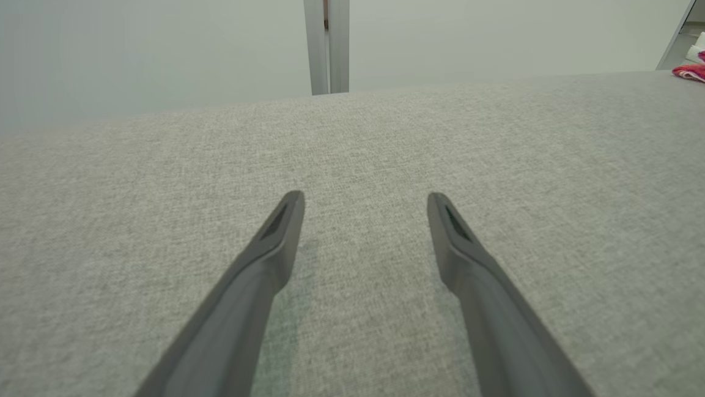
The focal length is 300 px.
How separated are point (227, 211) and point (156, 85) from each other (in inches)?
19.18

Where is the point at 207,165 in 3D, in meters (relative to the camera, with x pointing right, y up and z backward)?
(-0.077, 0.018, -0.157)

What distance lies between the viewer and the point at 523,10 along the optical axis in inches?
23.11

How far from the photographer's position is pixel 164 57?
46.2 cm

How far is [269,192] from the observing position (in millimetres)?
139

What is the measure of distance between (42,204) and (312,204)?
128 mm

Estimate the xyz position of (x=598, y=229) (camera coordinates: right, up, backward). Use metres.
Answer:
(0.103, -0.013, -0.121)

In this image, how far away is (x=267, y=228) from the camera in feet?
0.286

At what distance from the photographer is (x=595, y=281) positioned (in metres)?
0.103

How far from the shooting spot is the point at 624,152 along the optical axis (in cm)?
16.8

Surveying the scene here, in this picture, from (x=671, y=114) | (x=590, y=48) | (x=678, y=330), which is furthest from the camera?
(x=590, y=48)

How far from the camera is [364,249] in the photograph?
0.374ft

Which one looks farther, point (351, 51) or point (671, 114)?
point (351, 51)

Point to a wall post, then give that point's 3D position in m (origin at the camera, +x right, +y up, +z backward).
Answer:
(325, 33), at (-0.048, 0.295, -0.519)

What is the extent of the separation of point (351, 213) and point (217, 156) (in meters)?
0.088

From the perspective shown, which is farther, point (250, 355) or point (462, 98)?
point (462, 98)

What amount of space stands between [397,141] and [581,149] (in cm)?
10.8

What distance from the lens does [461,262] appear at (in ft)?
0.246
